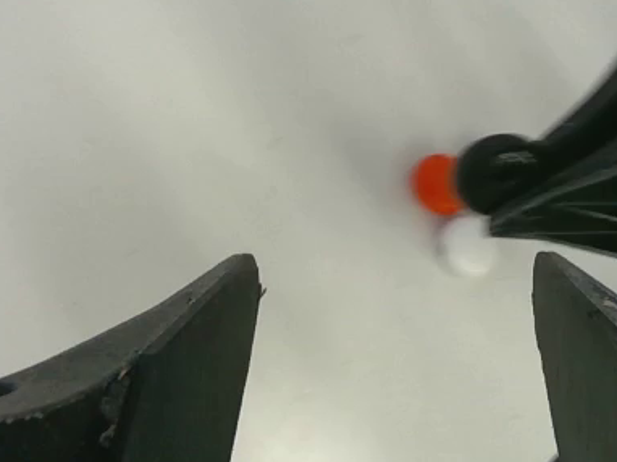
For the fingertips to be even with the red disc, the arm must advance 236 mm.
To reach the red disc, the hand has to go right.
